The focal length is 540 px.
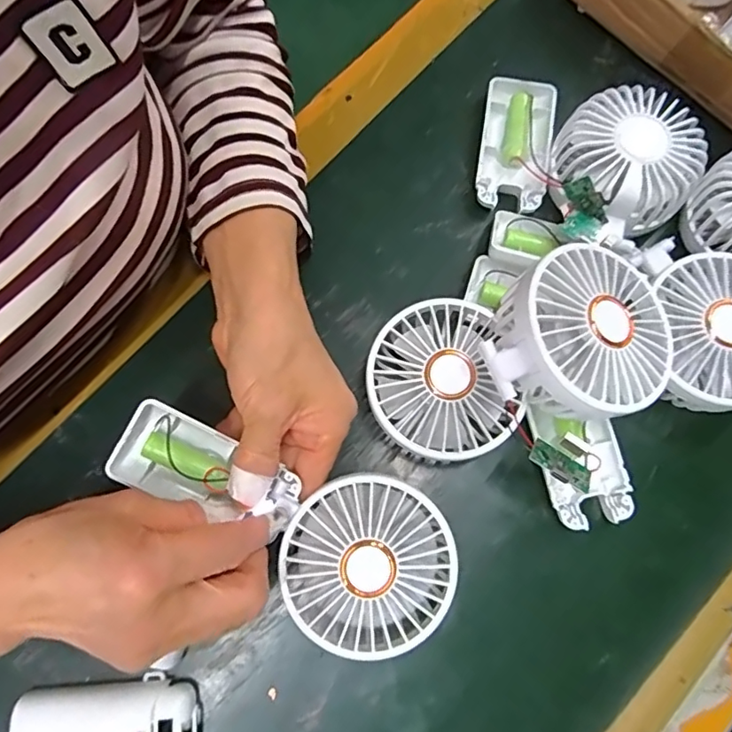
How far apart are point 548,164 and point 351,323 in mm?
165

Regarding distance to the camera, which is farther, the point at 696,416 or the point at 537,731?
the point at 696,416

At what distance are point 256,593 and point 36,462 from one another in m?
0.17

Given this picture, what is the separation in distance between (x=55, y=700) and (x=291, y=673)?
0.401 ft

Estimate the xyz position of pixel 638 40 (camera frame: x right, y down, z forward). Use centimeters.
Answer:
(18.6, -22.3, 37.1)

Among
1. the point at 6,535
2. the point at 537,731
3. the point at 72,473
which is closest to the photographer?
the point at 6,535

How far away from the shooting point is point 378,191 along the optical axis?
1.174 feet

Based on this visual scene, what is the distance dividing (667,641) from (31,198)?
1.240 ft

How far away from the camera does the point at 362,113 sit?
37.3cm

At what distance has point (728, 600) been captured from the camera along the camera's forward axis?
0.30 metres

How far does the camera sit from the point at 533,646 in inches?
11.69

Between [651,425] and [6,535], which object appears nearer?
[6,535]

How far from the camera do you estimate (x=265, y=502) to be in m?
0.27

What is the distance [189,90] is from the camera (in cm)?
30.3

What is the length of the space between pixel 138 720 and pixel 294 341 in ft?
0.69

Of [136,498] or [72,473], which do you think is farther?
[72,473]

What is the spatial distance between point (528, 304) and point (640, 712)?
0.23 metres

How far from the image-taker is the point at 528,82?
362 mm

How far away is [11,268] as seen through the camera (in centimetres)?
22.6

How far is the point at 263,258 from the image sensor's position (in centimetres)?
26.6

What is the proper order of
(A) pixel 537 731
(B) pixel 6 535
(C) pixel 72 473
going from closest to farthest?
(B) pixel 6 535, (A) pixel 537 731, (C) pixel 72 473

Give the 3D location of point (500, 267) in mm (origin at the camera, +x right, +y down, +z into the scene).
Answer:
(82, -60, 331)

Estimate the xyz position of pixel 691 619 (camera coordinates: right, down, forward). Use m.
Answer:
(0.179, 0.140, 0.299)
